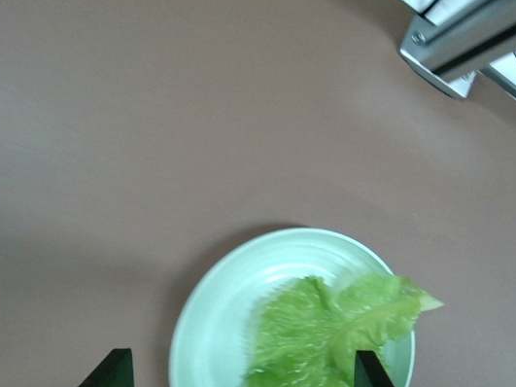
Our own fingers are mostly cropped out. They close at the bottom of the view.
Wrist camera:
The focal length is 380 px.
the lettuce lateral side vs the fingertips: right
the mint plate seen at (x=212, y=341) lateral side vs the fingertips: left
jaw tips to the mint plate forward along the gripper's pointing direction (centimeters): 11.2
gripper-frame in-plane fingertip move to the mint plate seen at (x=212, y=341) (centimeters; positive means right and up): -3.1, -3.1
